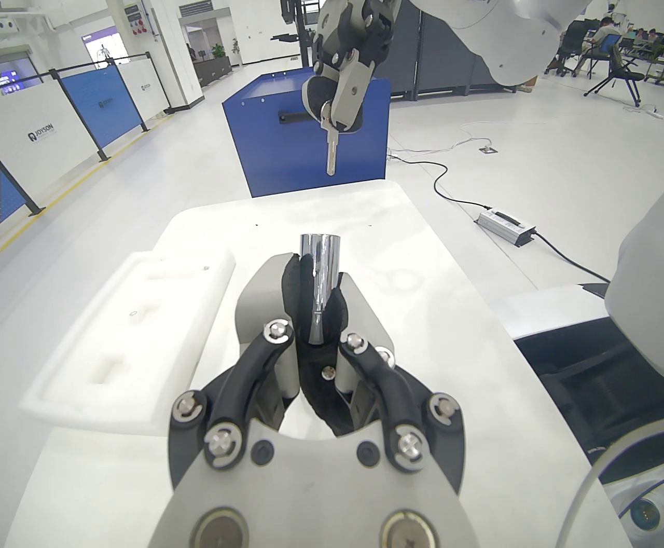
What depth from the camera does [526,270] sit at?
1.151 m

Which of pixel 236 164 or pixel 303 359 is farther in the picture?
pixel 236 164

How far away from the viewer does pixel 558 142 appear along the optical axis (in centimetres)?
217.8

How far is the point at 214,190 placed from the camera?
7.142 feet

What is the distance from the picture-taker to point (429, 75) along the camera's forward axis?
3452 millimetres

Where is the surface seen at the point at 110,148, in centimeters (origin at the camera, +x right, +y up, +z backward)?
(-340.9, 214.7, -385.9)

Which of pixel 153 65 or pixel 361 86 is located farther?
pixel 153 65

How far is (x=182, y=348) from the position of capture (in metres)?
0.311

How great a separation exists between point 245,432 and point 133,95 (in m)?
6.187

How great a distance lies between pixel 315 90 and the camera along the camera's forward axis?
20.4 cm

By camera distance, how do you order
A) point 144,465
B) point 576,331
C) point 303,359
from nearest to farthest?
point 303,359, point 144,465, point 576,331

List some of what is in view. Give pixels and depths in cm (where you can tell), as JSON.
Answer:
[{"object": "lock", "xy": [320, 275], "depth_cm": 11.0}, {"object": "key", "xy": [330, 151]}]

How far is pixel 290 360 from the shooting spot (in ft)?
0.286

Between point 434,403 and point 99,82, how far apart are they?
18.090ft

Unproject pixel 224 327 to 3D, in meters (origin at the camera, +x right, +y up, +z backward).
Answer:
(-0.140, -0.074, -0.371)

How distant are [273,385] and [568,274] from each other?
5.182 feet

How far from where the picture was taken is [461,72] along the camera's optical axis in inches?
135.15

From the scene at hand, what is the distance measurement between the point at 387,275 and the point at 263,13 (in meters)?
7.359
